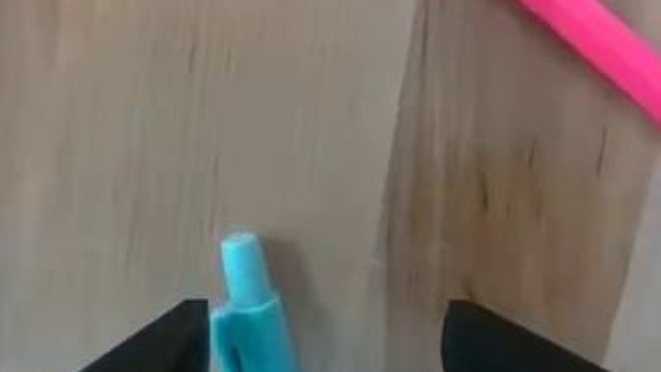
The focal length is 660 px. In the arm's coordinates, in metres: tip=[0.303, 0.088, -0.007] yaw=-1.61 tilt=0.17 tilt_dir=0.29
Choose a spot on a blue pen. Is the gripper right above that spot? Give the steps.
Blue pen: pixel (247, 323)
Spot straight below the gripper: (338, 320)
Error right in the image ~ -0.015 m
Error up in the image ~ 0.000 m
Image right, in the arm's axes = (cos(yaw), sin(yaw)) = (cos(-1.61), sin(-1.61)) = (-0.039, -0.999)
Image up, in the arm's axes = (-sin(yaw), cos(yaw)) = (0.999, -0.039)
Move = error right * image right + error up * image up = -0.015 * (-0.039, -0.999) + 0.000 * (0.999, -0.039) = (0.001, 0.015) m
Target = tip + move = (0.303, 0.088) + (0.001, 0.015) = (0.304, 0.103) m
Length of the move = sqrt(0.001**2 + 0.015**2) = 0.015 m
Lined up (within 0.02 m)? 0.015 < 0.02, so yes
